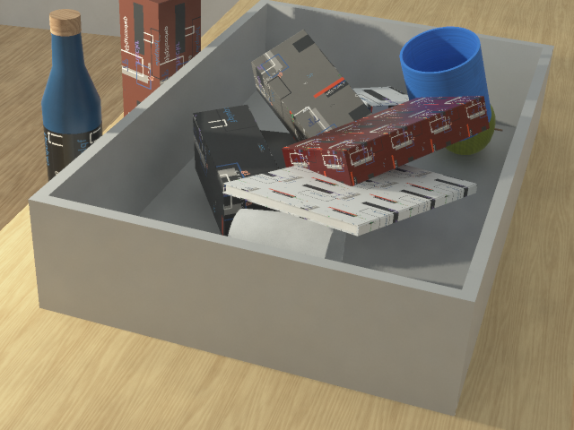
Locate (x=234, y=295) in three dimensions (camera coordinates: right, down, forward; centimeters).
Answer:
(-4.5, 6.9, 85.2)

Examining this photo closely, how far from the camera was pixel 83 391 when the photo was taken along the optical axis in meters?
0.84

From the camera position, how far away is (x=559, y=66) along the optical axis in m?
1.52

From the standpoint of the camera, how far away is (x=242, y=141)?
1.05 metres

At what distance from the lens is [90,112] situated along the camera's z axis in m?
1.00

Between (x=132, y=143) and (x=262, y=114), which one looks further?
(x=262, y=114)

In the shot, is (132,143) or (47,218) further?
(132,143)

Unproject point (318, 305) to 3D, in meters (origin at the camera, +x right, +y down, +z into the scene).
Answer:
(0.027, 0.076, 0.827)

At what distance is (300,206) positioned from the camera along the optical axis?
0.85 metres

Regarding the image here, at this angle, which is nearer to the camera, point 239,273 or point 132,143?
point 239,273

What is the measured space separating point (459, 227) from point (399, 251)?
8.9cm

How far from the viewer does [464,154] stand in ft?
4.04

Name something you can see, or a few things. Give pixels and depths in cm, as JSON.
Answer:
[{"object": "book", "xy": [351, 202], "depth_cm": 88.0}]

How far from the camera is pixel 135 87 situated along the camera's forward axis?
124.4cm

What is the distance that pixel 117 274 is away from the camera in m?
0.89

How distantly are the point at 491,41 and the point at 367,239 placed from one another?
1.225ft

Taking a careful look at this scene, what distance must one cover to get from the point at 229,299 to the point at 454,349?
7.77 inches

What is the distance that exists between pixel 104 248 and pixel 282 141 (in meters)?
0.41
